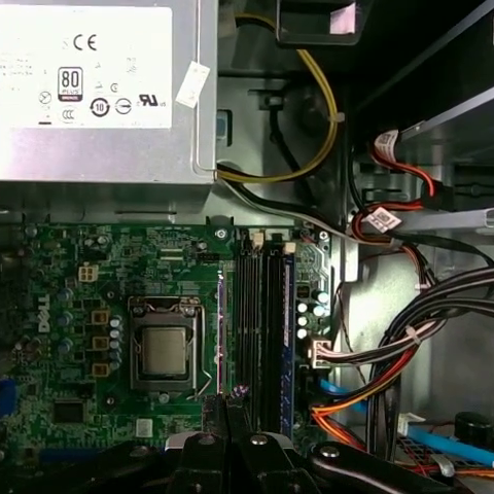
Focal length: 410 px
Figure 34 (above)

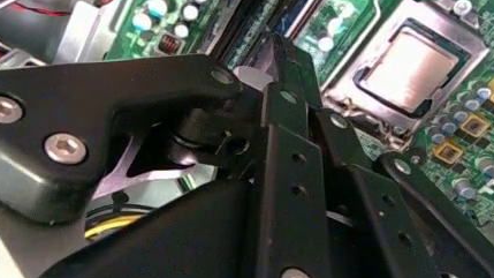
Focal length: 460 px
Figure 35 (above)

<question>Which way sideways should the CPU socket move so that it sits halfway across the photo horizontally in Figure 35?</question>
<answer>left</answer>
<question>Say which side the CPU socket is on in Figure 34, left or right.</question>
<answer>left</answer>
